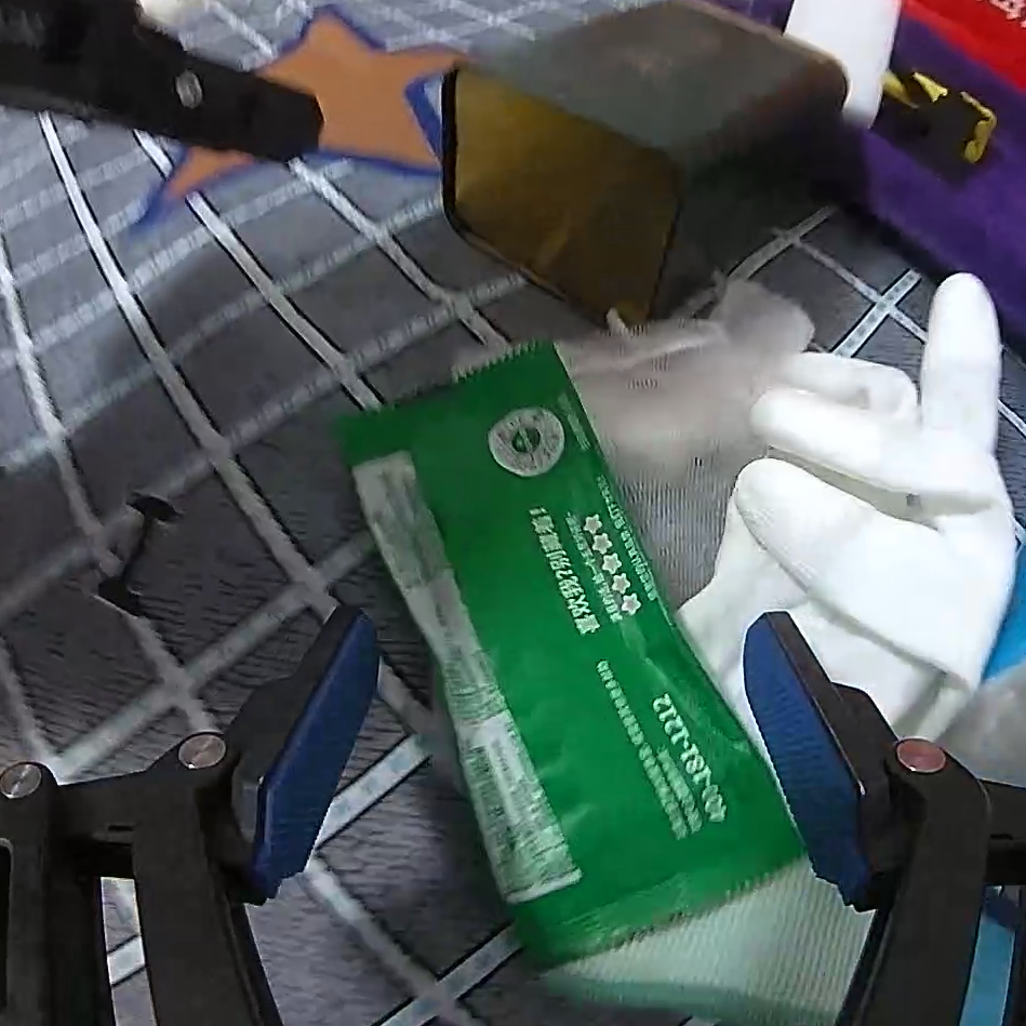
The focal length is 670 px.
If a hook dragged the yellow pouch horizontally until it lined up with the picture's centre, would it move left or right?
Left
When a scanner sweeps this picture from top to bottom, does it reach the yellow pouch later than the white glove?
No
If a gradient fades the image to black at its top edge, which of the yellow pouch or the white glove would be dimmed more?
The yellow pouch
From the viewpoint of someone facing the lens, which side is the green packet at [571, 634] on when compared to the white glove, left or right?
Right
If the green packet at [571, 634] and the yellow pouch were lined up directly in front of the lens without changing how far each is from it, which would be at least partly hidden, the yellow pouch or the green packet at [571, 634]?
The yellow pouch
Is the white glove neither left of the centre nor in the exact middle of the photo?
Yes
